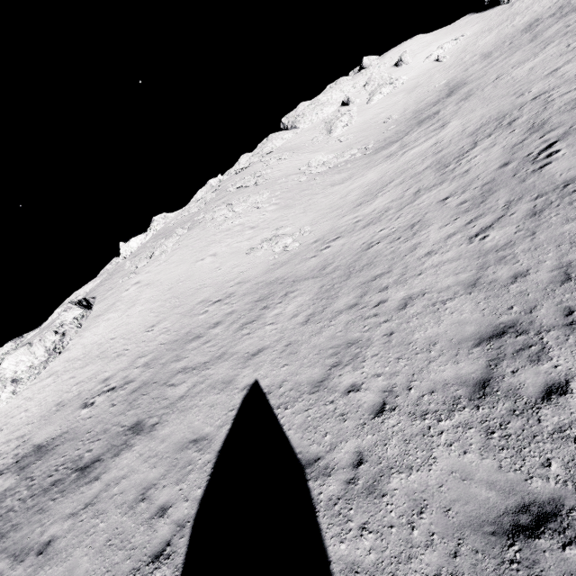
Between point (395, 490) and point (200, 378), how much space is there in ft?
30.1

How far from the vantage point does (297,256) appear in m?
19.6

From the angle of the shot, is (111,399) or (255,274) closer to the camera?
(111,399)

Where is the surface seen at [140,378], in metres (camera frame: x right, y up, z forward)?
(-7.72, -4.75, 15.11)

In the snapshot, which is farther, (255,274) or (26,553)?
(255,274)

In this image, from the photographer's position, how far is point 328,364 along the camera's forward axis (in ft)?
30.4

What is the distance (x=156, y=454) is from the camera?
945cm

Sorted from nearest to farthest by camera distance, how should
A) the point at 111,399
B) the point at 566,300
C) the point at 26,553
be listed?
the point at 566,300, the point at 26,553, the point at 111,399

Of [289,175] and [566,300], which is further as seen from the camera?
[289,175]

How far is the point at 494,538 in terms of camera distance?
414cm

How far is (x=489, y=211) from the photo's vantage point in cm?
1206

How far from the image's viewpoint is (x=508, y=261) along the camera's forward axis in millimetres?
9078

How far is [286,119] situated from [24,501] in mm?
86258

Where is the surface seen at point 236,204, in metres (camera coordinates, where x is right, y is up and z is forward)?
(-5.91, 9.51, 32.91)

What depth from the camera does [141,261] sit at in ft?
105

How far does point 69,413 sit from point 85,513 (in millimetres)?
9005

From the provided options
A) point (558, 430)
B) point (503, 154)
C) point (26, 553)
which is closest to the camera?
point (558, 430)

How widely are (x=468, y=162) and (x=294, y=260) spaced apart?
40.0ft

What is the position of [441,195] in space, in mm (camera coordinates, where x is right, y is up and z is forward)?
(8488, 5102, 15930)

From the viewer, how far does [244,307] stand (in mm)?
16781

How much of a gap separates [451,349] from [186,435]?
28.1 ft

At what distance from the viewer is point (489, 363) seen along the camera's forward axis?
6.55 meters

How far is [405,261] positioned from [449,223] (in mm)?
2952
